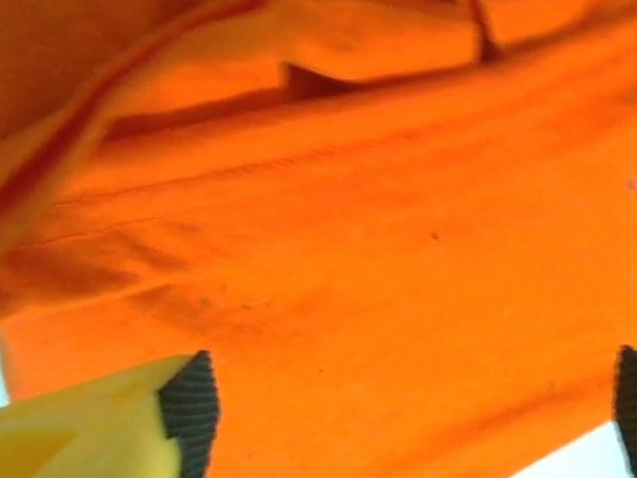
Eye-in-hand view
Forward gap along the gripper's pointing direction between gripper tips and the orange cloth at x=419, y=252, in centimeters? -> 8.4
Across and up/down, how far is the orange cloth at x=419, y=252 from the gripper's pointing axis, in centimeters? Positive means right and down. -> [0.2, 3.3]
